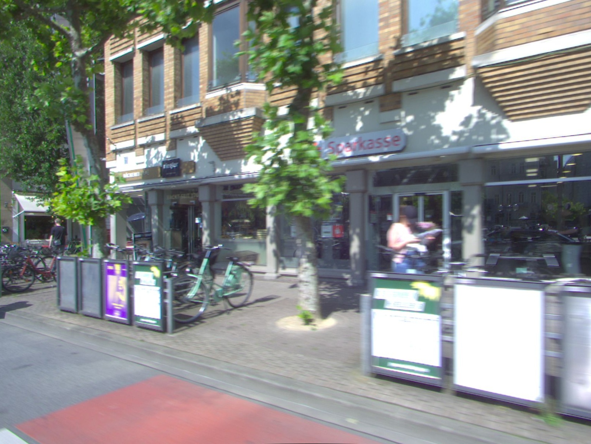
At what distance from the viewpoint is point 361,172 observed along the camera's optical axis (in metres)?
8.25

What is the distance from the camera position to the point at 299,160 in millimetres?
4912

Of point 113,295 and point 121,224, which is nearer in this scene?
point 113,295

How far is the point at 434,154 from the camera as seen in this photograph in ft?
23.5

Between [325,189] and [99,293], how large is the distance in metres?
4.12

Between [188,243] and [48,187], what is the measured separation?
7.88 m

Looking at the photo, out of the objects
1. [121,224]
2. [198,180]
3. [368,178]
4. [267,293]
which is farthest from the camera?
[121,224]

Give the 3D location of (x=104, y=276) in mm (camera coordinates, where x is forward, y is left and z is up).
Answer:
(5992, 3083, -855)

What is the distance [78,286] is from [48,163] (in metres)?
14.0

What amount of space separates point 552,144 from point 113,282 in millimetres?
7582

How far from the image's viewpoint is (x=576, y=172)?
11.5 metres

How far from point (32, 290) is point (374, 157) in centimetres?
869

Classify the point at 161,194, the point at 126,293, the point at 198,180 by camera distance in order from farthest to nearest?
the point at 161,194 → the point at 198,180 → the point at 126,293

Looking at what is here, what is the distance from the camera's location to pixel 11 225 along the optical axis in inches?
777

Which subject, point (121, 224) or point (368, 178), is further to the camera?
point (121, 224)

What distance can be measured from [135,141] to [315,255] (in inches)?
403

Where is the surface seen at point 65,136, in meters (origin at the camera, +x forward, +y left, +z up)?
(17.44, 10.71, 3.81)

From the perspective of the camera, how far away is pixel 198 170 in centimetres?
1147

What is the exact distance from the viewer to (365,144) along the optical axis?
8131 millimetres

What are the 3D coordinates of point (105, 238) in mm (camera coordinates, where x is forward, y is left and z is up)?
(8788, 4508, -381)

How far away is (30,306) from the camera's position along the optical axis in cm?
733

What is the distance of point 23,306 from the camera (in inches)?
285

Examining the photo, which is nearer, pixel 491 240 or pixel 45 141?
pixel 491 240
